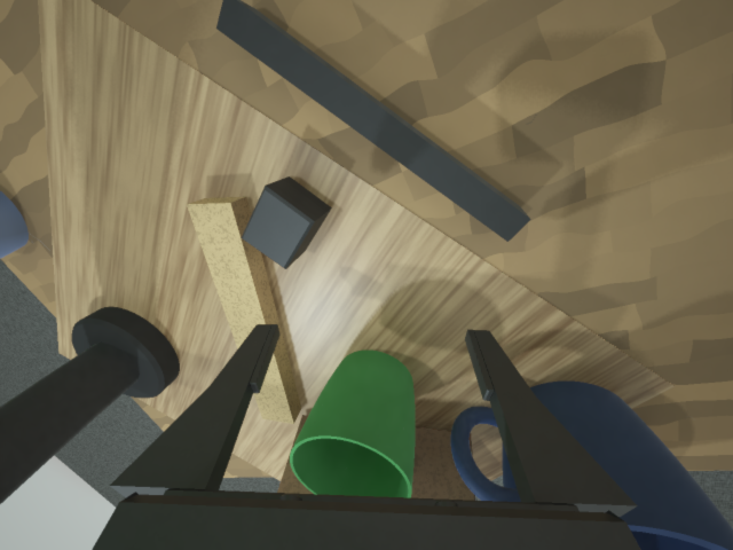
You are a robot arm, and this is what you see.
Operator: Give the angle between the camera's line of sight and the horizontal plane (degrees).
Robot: 59°.
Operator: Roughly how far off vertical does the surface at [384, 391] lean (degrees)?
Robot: 5°.
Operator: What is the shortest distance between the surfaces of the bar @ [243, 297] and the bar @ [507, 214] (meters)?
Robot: 0.07 m.
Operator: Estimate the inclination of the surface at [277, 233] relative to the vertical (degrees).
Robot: 90°.
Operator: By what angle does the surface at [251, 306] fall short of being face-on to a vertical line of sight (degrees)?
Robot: 0°.
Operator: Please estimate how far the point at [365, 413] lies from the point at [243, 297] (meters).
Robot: 0.10 m.
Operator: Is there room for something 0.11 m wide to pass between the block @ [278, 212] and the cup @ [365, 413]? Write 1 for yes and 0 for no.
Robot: 0
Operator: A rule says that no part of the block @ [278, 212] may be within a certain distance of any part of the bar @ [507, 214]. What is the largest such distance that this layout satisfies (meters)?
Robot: 0.04 m.
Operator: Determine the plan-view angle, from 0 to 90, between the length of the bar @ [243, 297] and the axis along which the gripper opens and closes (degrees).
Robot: 85°.
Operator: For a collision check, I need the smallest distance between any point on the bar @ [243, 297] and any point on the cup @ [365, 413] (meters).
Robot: 0.04 m.
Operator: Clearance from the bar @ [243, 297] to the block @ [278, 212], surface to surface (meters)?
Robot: 0.01 m.
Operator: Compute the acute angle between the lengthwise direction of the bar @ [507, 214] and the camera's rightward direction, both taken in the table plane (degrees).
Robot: 32°.
